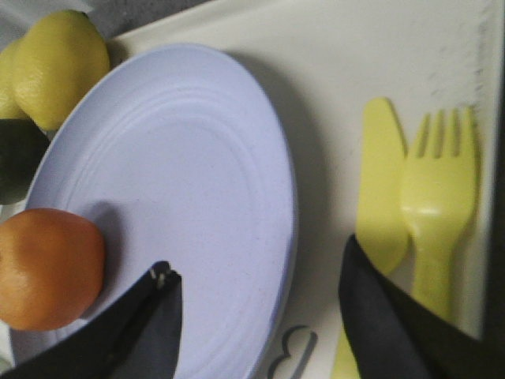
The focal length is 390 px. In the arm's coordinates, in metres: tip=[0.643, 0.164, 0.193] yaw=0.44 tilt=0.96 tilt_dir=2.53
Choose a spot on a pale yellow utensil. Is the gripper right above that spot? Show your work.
Pale yellow utensil: at (440, 175)
Where the gripper would land: (344, 305)
Offset right in the picture ≈ 0.047 m
Offset up in the picture ≈ 0.041 m
Picture right, in the arm's axes = (cos(yaw), sin(yaw)) = (cos(0.44), sin(0.44)) = (0.905, 0.426)
Picture up, in the arm's axes = (-sin(yaw), cos(yaw)) = (-0.426, 0.905)
Move = offset right · picture right + offset up · picture up = 0.047 · (0.905, 0.426) + 0.041 · (-0.426, 0.905) = (0.025, 0.057) m
Target = tip + move = (0.643, 0.164) + (0.025, 0.057) = (0.668, 0.221) m
Length of the move = √(0.025² + 0.057²) = 0.062 m
Lined up (within 0.02 m)? 0.062 ≥ 0.02, so no
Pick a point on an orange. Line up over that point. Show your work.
Orange: at (51, 248)
Where the gripper would land: (344, 305)
Offset right in the picture ≈ -0.141 m
Offset up in the picture ≈ 0.038 m
Picture right, in the arm's axes = (cos(yaw), sin(yaw)) = (cos(0.44), sin(0.44)) = (0.905, 0.426)
Picture up, in the arm's axes = (-sin(yaw), cos(yaw)) = (-0.426, 0.905)
Move = offset right · picture right + offset up · picture up = -0.141 · (0.905, 0.426) + 0.038 · (-0.426, 0.905) = (-0.144, -0.026) m
Target = tip + move = (0.643, 0.164) + (-0.144, -0.026) = (0.499, 0.138) m
Length of the move = √((-0.144)² + (-0.026)²) = 0.146 m
Lined up before the move (within 0.02 m)? 0.146 ≥ 0.02, so no
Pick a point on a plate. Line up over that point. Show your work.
Plate: at (170, 155)
Where the gripper would land: (344, 305)
Offset right in the picture ≈ -0.102 m
Offset up in the picture ≈ 0.099 m
Picture right, in the arm's axes = (cos(yaw), sin(yaw)) = (cos(0.44), sin(0.44)) = (0.905, 0.426)
Picture up, in the arm's axes = (-sin(yaw), cos(yaw)) = (-0.426, 0.905)
Move = offset right · picture right + offset up · picture up = -0.102 · (0.905, 0.426) + 0.099 · (-0.426, 0.905) = (-0.134, 0.046) m
Target = tip + move = (0.643, 0.164) + (-0.134, 0.046) = (0.509, 0.210) m
Length of the move = √((-0.134)² + 0.046²) = 0.142 m
Lined up before the move (within 0.02 m)? 0.142 ≥ 0.02, so no
